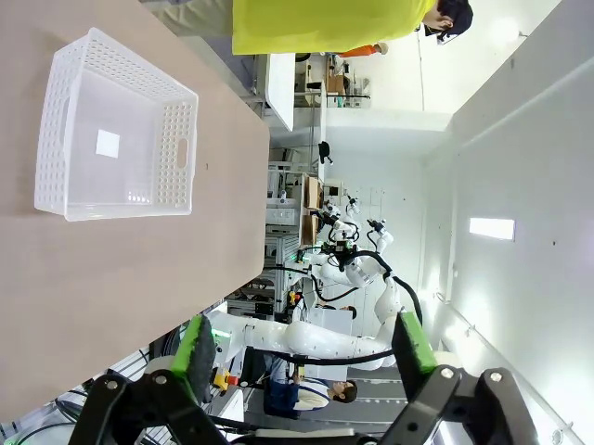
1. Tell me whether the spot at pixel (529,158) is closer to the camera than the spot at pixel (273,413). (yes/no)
yes
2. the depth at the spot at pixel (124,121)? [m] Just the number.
0.46
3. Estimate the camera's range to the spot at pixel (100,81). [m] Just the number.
0.39
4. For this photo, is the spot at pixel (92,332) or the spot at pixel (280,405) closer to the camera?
spot at pixel (92,332)
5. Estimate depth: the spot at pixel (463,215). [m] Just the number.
3.17
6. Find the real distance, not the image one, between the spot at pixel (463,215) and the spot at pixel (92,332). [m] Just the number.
3.43
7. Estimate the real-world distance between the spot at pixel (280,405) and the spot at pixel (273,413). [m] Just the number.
0.13
